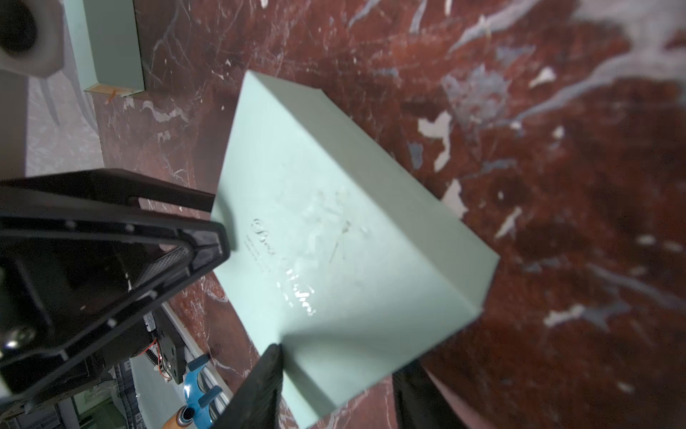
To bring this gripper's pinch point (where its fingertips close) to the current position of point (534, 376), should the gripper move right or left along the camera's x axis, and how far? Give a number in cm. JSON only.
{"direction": "right", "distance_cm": 6.1}

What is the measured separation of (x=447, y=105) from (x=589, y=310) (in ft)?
0.216

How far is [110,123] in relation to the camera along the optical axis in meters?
0.362

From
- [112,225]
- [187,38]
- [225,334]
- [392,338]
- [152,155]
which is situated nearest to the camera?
[392,338]

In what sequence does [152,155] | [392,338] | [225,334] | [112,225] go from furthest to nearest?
[152,155], [225,334], [112,225], [392,338]

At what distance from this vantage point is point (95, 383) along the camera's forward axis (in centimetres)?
30.4

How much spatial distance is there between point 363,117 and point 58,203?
109 mm

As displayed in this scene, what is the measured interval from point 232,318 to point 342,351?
165 millimetres

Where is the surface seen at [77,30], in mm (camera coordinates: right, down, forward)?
(-249, -167, 233)

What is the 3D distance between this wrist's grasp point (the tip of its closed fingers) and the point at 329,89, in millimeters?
102

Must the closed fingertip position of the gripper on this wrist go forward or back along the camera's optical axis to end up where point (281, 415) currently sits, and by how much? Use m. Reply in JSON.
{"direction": "forward", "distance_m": 0.084}

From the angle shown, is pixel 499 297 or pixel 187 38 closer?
pixel 499 297

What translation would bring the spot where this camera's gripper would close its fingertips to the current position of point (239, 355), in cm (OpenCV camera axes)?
(-8.3, 6.1, 11.2)

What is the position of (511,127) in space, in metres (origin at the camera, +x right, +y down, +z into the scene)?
(0.050, -0.023, 0.068)

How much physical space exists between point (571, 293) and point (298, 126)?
88 mm

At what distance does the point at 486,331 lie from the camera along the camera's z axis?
8.1 centimetres

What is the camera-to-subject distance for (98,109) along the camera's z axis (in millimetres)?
398

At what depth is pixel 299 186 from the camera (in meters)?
0.073

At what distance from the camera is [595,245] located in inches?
2.41

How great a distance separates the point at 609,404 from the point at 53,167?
29.14 inches

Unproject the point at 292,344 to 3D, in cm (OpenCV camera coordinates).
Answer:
(-1.6, 4.3, 8.7)

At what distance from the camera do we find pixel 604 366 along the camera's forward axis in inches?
2.52

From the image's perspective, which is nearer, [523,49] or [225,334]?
[523,49]

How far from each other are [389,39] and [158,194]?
0.136 m

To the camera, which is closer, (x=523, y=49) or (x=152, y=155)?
(x=523, y=49)

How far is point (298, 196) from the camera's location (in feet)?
0.243

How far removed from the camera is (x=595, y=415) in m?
0.067
